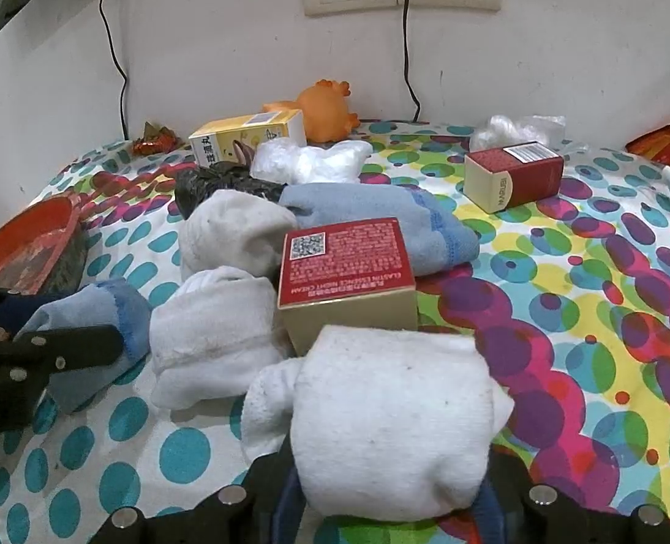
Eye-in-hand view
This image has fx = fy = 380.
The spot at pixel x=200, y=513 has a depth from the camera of 6.4 cm.
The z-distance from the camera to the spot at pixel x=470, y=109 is 30.9 cm.
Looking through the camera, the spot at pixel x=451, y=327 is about 15.4 cm away.
